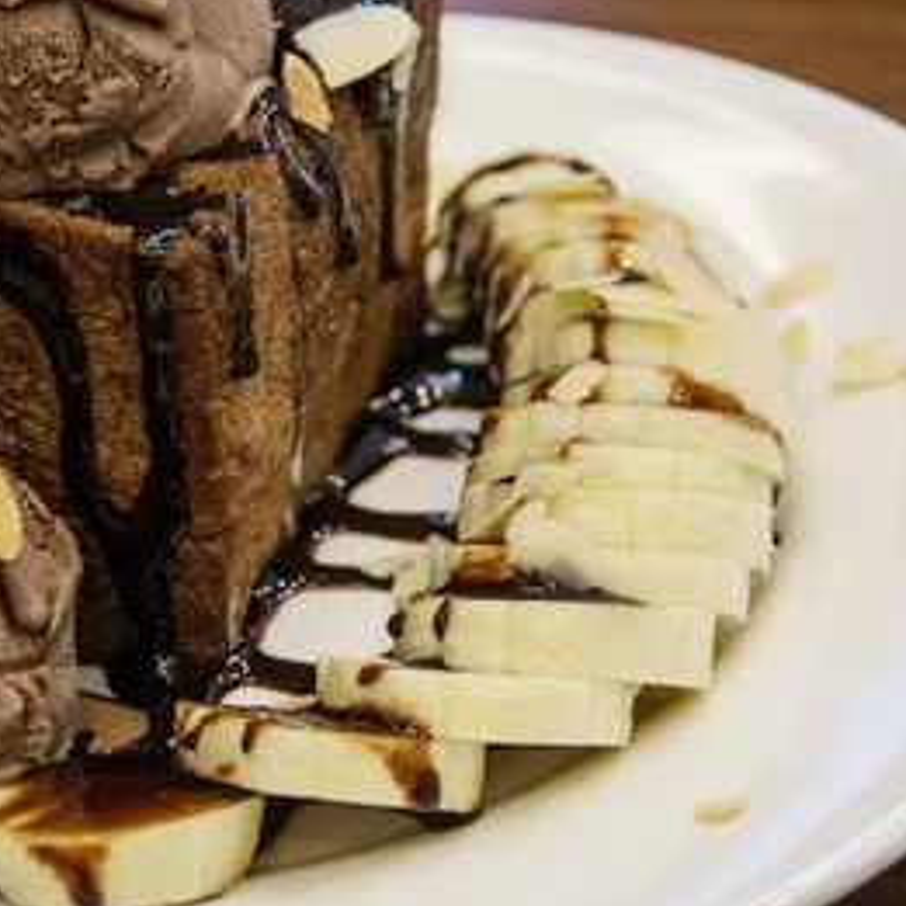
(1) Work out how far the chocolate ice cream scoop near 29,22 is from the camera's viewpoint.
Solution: 36.0 cm.
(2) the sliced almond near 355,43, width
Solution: 0.8 cm.
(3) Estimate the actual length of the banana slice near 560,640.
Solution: 3.4 cm.
